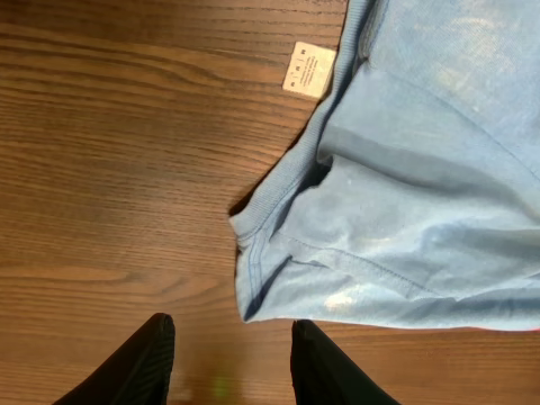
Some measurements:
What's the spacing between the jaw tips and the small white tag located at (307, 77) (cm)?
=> 15.6
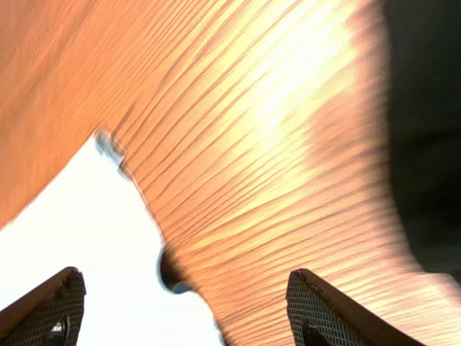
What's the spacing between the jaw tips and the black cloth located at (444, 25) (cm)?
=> 17.8
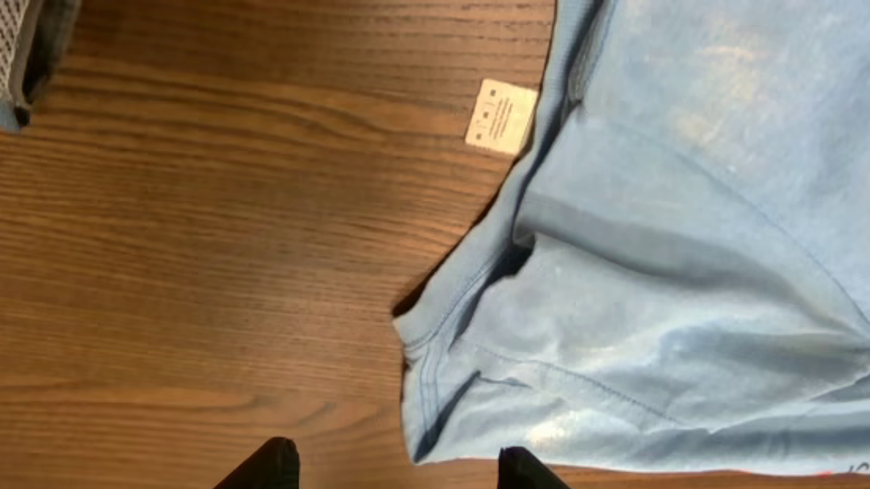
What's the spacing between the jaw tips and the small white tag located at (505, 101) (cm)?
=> 15.7
